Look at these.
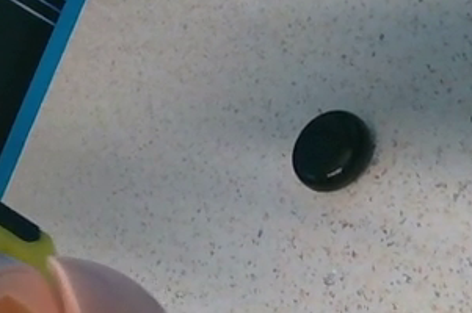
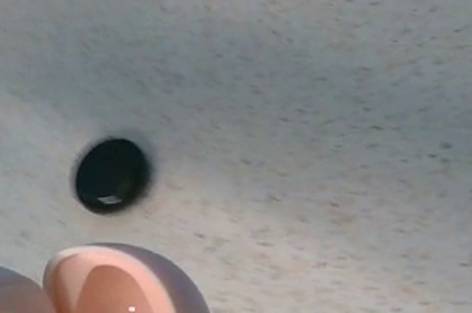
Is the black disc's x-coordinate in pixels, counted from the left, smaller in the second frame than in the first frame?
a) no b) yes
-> b
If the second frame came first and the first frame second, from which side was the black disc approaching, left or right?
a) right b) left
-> b
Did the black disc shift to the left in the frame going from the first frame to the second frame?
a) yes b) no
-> a
